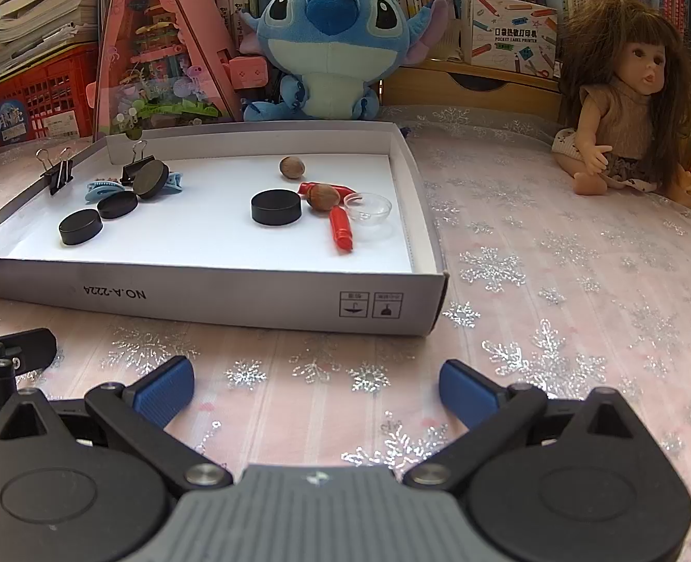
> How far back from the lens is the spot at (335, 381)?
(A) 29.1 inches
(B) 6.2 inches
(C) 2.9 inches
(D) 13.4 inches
(B)
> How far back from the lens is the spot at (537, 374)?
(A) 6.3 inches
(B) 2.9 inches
(A)
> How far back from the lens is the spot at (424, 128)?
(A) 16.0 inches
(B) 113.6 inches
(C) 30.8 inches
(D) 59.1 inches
(A)
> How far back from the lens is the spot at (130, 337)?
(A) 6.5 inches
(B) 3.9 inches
(A)
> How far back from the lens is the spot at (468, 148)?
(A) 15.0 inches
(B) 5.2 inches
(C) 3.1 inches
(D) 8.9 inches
(A)
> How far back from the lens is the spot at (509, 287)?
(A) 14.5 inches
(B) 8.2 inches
(B)
